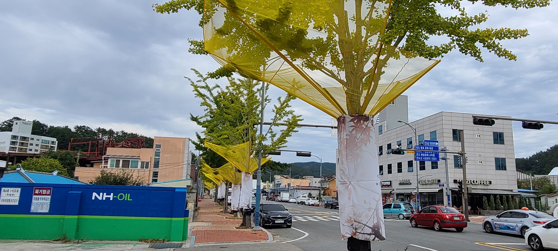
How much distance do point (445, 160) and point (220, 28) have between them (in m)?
28.2

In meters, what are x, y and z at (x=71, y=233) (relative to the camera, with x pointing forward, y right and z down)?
(13.63, -6.62, 3.43)

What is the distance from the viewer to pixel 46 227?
44.6ft

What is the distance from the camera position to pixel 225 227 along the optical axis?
2040cm

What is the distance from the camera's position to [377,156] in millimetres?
6279

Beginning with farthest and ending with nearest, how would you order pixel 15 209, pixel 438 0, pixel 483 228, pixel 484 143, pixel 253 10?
pixel 484 143 → pixel 483 228 → pixel 15 209 → pixel 438 0 → pixel 253 10

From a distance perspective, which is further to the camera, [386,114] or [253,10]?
[386,114]

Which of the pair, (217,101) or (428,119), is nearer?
(217,101)

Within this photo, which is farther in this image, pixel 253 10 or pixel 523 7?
pixel 523 7

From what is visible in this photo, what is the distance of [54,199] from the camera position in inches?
541

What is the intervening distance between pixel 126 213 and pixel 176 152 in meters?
68.6

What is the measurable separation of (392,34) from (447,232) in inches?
647

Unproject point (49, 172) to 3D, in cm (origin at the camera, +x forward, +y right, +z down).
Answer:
(5187, -2799, 569)

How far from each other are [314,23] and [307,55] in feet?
1.69

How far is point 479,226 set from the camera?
82.5ft

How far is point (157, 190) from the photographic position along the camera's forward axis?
1420cm

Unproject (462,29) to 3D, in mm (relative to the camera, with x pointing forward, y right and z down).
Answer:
(6831, 3166, -1649)

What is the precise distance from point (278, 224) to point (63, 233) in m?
11.6

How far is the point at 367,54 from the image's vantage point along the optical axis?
20.2 feet

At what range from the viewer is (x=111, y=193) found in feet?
45.9

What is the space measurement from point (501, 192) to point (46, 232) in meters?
43.0

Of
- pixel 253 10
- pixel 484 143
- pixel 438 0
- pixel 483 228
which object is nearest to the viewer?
pixel 253 10

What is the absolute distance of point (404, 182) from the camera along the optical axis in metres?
49.5
